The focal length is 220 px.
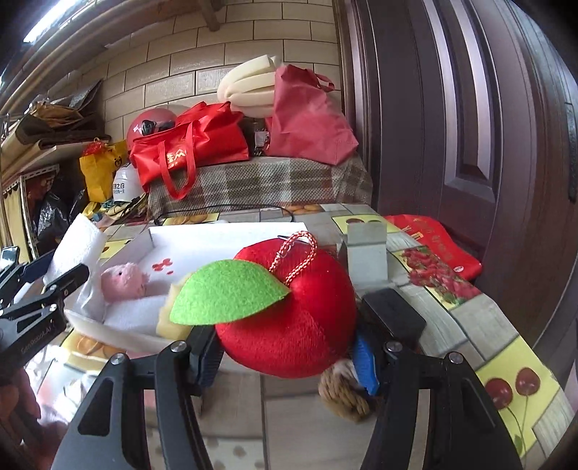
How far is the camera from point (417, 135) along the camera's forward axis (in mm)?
584

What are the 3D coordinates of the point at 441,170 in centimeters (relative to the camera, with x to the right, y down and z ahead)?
(48.0, -22.9, 54.4)

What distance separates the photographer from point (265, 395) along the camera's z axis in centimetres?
14.8

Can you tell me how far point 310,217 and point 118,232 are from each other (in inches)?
20.41

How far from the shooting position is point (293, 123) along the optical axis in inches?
22.84

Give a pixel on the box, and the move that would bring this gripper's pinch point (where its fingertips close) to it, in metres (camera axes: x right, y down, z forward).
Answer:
[151,235], offset (-0.264, -0.055, 0.247)

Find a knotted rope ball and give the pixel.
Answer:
[343,394]

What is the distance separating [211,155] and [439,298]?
65.7cm

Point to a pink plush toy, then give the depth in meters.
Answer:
[123, 280], 0.217 meters

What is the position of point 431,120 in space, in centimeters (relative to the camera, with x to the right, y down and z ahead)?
(47.0, -40.4, 52.9)

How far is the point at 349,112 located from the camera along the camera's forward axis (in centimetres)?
71.3

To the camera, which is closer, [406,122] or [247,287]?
[247,287]

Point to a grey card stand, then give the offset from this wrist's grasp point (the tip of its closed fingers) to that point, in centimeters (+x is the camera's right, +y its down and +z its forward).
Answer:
(366, 249), offset (10.2, -3.0, 14.6)

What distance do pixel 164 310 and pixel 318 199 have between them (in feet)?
1.811

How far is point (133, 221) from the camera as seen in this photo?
0.676 m

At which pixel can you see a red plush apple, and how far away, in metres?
(289, 311), 0.077 metres

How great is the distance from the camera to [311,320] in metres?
0.075

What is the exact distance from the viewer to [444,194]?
54.9cm

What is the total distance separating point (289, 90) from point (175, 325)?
2.136ft

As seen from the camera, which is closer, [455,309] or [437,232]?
[455,309]

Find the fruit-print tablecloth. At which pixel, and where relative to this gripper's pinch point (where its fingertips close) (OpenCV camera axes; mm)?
(451, 314), offset (188, 44, 67)

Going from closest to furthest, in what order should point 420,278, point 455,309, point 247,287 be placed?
point 247,287 < point 455,309 < point 420,278

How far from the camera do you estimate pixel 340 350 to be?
8.0cm
